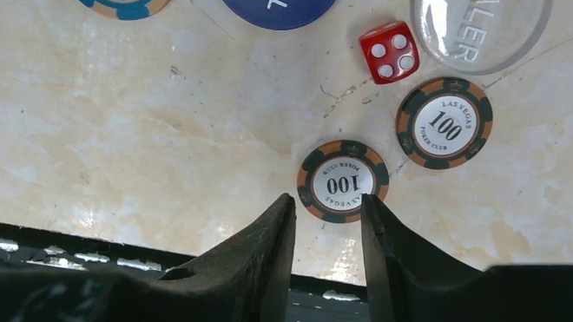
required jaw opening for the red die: 1.8 centimeters
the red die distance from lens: 12.5 centimeters
